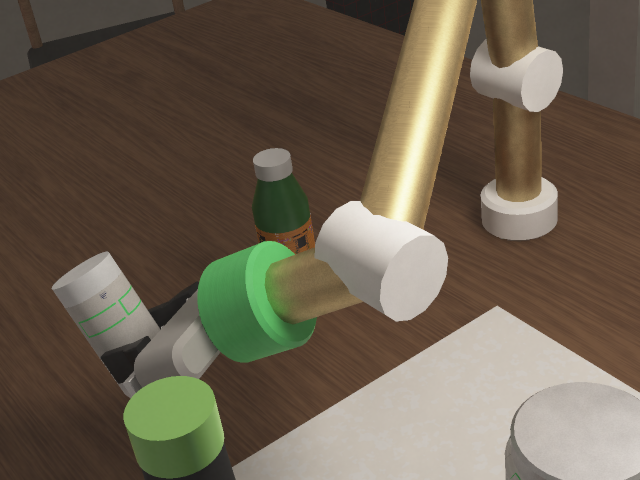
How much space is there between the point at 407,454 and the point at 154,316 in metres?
0.201

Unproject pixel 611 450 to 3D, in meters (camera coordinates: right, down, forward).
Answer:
(0.144, 0.104, 0.496)

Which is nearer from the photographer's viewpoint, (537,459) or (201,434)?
(201,434)

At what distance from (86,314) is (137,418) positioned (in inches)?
13.52

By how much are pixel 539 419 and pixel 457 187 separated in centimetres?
49.0

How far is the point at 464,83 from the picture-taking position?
1176 millimetres

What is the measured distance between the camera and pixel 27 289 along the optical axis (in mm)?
936

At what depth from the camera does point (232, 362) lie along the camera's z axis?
0.810 m

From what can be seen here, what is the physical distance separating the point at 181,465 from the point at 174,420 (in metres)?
0.015

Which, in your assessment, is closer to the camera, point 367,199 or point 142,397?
point 142,397

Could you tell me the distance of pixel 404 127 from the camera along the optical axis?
1.933 feet

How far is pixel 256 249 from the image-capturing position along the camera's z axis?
1.974ft

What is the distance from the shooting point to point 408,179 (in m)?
0.573

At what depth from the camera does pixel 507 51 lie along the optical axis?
806mm

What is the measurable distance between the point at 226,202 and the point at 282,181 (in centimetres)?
23.8

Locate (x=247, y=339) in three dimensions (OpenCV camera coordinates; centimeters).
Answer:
(-4.3, 5.9, 59.5)

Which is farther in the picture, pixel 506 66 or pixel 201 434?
pixel 506 66

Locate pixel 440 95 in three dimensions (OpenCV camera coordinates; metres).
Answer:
(0.072, -0.087, 0.603)

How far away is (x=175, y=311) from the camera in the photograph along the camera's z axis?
68.7cm

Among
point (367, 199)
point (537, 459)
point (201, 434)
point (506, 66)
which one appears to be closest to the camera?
point (201, 434)

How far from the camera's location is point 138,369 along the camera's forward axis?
0.600 metres

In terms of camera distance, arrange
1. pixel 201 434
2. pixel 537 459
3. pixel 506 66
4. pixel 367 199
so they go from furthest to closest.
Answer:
pixel 506 66
pixel 367 199
pixel 537 459
pixel 201 434

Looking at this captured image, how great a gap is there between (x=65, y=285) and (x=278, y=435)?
7.72 inches
